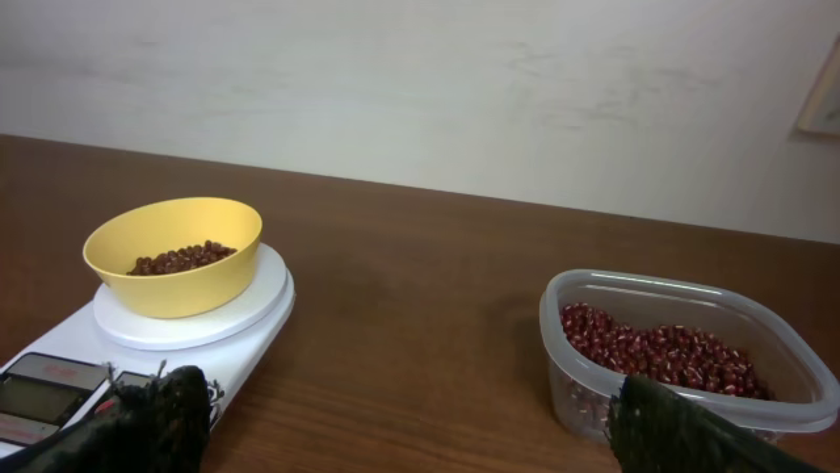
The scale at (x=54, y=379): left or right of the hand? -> left
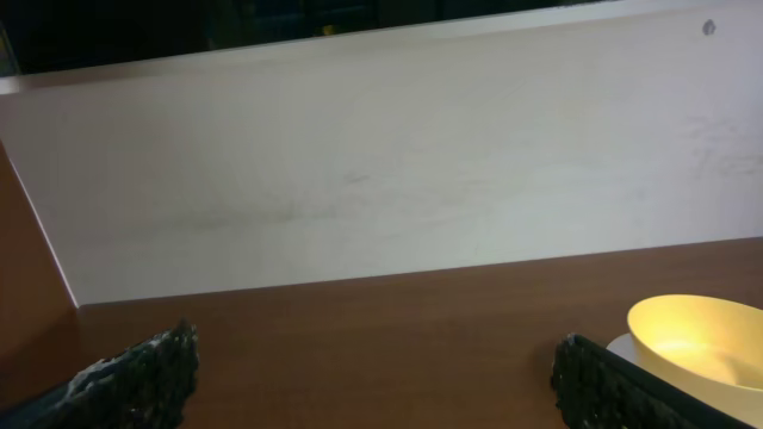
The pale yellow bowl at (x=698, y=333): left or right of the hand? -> right
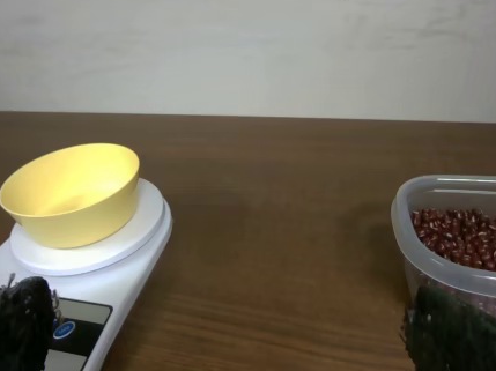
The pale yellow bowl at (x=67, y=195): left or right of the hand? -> left
